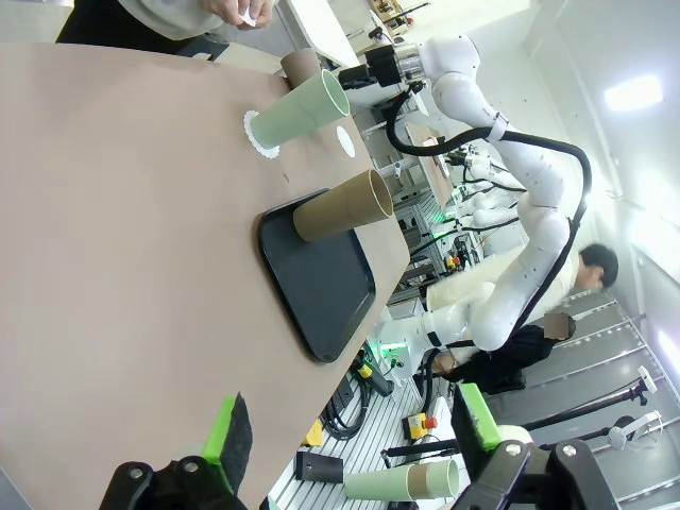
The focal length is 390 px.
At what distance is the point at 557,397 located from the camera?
3.46m

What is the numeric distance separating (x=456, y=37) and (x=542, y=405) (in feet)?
13.05

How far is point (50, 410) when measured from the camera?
9.12 inches

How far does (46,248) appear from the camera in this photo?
27.2 cm

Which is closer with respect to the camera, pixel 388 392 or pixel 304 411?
pixel 304 411

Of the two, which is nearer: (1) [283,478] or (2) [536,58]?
(1) [283,478]

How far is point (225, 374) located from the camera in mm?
423

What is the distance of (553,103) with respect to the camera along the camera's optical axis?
434.4cm

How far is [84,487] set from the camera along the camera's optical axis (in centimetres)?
22.8

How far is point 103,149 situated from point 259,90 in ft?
1.38

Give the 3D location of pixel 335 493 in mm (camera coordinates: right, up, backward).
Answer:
(-7, -515, -729)

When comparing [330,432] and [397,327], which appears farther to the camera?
[397,327]

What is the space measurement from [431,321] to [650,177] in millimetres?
3035

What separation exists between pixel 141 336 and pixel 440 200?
2.36 metres

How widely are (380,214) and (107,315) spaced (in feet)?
1.37

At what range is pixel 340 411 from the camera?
847mm

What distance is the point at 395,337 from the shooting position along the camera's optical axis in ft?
3.68

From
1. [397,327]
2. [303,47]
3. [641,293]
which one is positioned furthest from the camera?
[641,293]

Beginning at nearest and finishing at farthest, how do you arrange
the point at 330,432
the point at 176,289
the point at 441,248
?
the point at 176,289, the point at 330,432, the point at 441,248

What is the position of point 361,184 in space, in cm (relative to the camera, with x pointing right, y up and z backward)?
(3.7, 11.4, -59.3)

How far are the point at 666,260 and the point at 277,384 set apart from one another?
12.428 feet

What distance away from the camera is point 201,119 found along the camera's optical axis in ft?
1.71

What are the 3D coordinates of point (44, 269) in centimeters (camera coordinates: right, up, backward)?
(-25.7, -1.1, -26.6)
